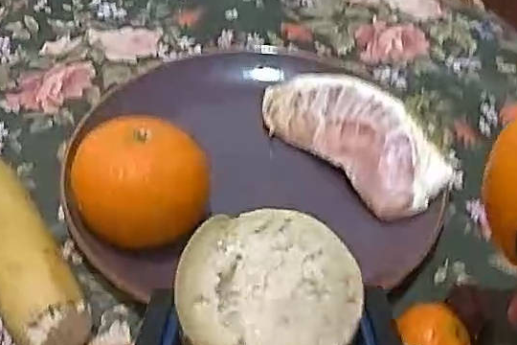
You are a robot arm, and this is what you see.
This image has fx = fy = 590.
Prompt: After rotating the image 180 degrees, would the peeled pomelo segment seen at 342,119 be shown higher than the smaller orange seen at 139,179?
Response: no

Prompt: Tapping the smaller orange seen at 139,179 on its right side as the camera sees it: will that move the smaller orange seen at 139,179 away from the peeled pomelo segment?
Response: yes

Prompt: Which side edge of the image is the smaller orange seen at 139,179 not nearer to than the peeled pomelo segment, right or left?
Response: right

